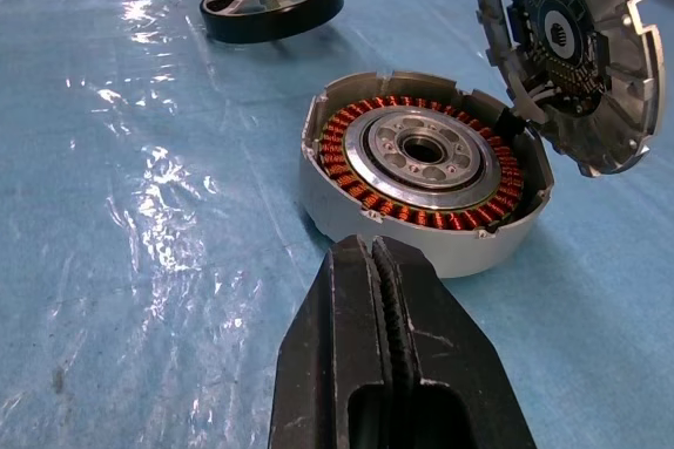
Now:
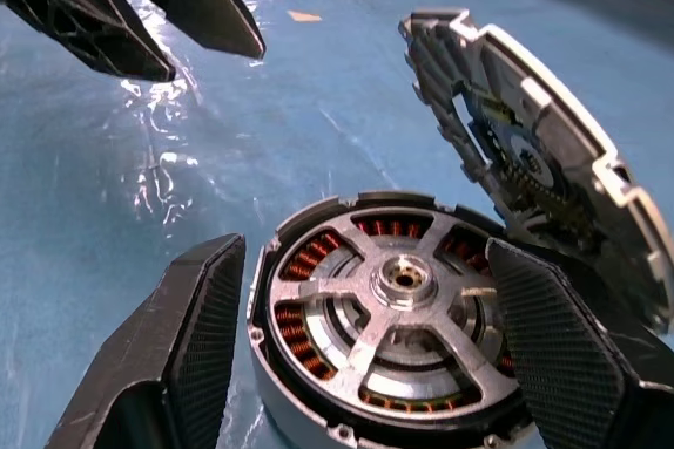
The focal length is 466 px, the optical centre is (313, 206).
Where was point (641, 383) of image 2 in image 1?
on the gripper
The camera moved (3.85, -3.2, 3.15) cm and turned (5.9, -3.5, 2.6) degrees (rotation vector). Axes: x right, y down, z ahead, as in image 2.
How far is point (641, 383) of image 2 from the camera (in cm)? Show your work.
In image 1: it moves with the camera, so can't triangulate
Depth by eye: about 5.8 cm
